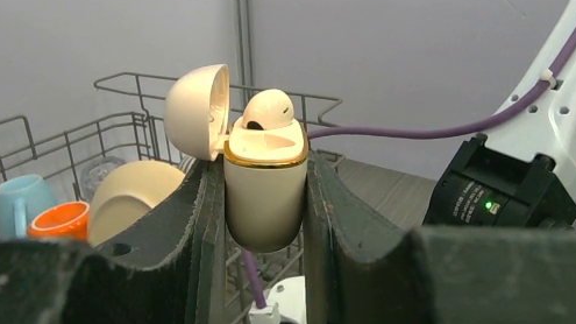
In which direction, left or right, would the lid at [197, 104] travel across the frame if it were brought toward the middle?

Right

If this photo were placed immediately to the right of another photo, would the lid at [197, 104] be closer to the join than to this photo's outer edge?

Yes

